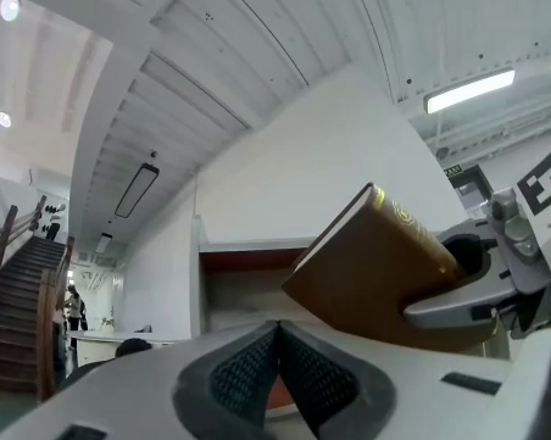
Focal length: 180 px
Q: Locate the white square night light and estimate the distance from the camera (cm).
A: no white square night light in view
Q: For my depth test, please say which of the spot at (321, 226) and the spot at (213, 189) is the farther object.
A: the spot at (213, 189)
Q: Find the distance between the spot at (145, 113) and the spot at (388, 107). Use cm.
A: 193.2 cm
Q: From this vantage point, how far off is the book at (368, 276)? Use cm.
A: 15.3 cm
